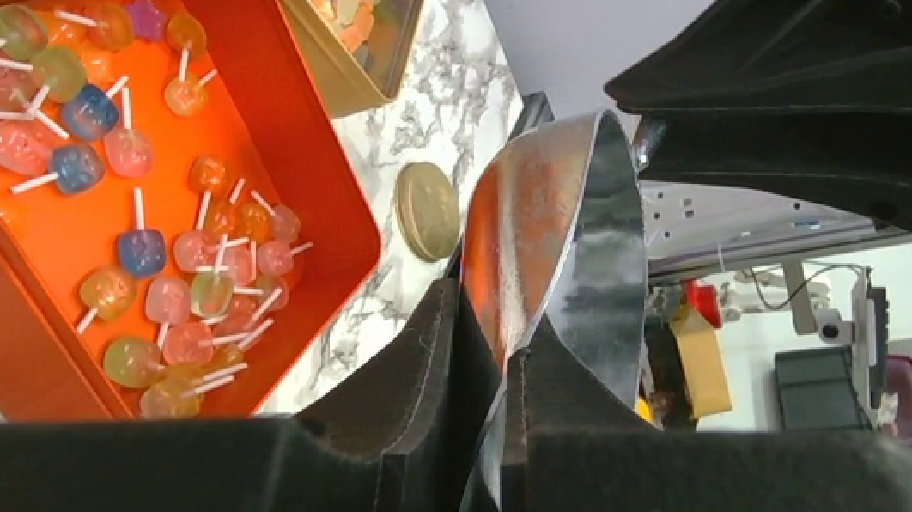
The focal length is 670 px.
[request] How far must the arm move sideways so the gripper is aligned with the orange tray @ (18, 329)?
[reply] For the orange tray: 15.8 cm left.
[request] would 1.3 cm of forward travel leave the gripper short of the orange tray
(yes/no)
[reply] yes
